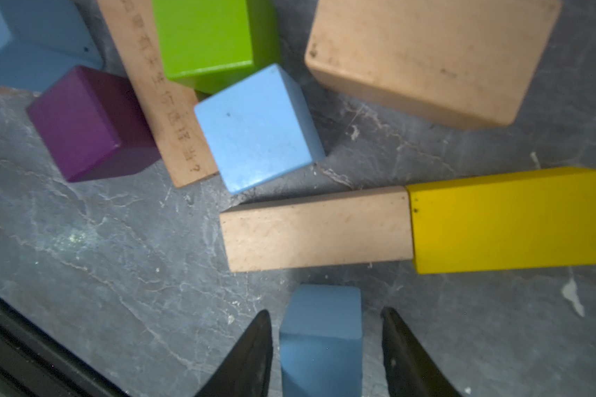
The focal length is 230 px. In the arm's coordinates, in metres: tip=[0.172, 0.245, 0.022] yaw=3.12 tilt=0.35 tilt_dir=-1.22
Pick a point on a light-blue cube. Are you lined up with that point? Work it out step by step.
Light-blue cube: pixel (320, 329)
Going straight down, the gripper lands at: (327, 320)
Gap right in the image ≈ -0.001 m
Gap up in the image ≈ 0.004 m
Image right, in the arm's axes = (cos(yaw), sin(yaw)) = (cos(3.12), sin(3.12)) = (-1.000, 0.022)
Image up, in the arm's axes = (-sin(yaw), cos(yaw)) = (-0.022, -1.000)
Move = gap right × image right + gap up × image up = -0.001 × (-1.000, 0.022) + 0.004 × (-0.022, -1.000) = (0.001, -0.004) m
Goal = tip + move = (0.172, 0.245) + (0.001, -0.004) = (0.173, 0.241) m
Distance to move = √(0.001² + (-0.004)²) = 0.004 m
Lined up (within 0.02 m)? 0.004 < 0.02, so yes
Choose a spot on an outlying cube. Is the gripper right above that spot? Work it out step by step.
Outlying cube: pixel (87, 118)
Going straight down, the gripper lands at: (327, 320)
Gap right in the image ≈ -0.082 m
Gap up in the image ≈ 0.073 m
Image right, in the arm's axes = (cos(yaw), sin(yaw)) = (cos(3.12), sin(3.12)) = (-1.000, 0.022)
Image up, in the arm's axes = (-sin(yaw), cos(yaw)) = (-0.022, -1.000)
Move = gap right × image right + gap up × image up = -0.082 × (-1.000, 0.022) + 0.073 × (-0.022, -1.000) = (0.080, -0.075) m
Goal = tip + move = (0.172, 0.245) + (0.080, -0.075) = (0.252, 0.170) m
Distance to move = √(0.080² + (-0.075)²) = 0.110 m
Lined up (within 0.02 m)? 0.110 ≥ 0.02, so no
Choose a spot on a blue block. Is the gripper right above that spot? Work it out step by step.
Blue block: pixel (255, 120)
Going straight down, the gripper lands at: (327, 320)
Gap right in the image ≈ -0.021 m
Gap up in the image ≈ 0.072 m
Image right, in the arm's axes = (cos(yaw), sin(yaw)) = (cos(3.12), sin(3.12)) = (-1.000, 0.022)
Image up, in the arm's axes = (-sin(yaw), cos(yaw)) = (-0.022, -1.000)
Move = gap right × image right + gap up × image up = -0.021 × (-1.000, 0.022) + 0.072 × (-0.022, -1.000) = (0.019, -0.072) m
Goal = tip + move = (0.172, 0.245) + (0.019, -0.072) = (0.191, 0.173) m
Distance to move = √(0.019² + (-0.072)²) = 0.074 m
Lined up (within 0.02 m)? 0.074 ≥ 0.02, so no
